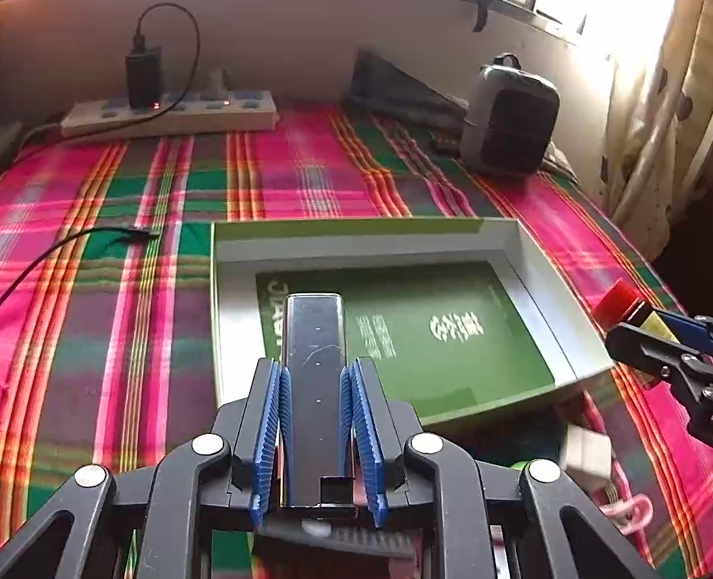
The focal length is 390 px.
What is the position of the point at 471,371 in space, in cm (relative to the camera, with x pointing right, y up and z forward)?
(7.2, -5.2, 23.4)

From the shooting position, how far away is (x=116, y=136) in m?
0.346

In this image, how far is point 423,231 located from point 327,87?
33.4cm

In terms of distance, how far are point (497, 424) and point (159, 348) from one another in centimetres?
19.8

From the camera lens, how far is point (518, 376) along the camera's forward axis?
0.239 meters

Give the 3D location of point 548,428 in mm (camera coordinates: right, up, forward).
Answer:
(124, -89, 216)

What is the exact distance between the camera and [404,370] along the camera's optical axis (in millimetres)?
225

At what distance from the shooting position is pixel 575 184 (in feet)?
1.684

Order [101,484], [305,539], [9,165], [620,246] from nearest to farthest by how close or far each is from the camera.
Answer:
[101,484] < [305,539] < [9,165] < [620,246]

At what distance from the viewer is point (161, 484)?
0.063 m

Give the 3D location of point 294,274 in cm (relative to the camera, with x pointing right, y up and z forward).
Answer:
(-4.1, 1.0, 26.0)

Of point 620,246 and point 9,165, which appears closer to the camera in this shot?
point 9,165

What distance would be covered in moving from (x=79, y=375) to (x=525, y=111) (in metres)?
0.477

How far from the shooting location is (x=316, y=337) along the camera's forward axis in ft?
0.430

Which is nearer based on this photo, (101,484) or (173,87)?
(101,484)

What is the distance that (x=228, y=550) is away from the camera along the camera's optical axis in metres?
0.138

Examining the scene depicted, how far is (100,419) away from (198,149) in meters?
0.293

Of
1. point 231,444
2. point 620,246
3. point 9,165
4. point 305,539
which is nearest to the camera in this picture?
point 231,444

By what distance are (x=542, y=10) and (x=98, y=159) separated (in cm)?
70.6

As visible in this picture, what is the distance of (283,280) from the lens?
0.253m

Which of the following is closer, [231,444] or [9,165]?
[231,444]

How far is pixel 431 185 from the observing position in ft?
1.265

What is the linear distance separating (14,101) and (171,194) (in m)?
0.368
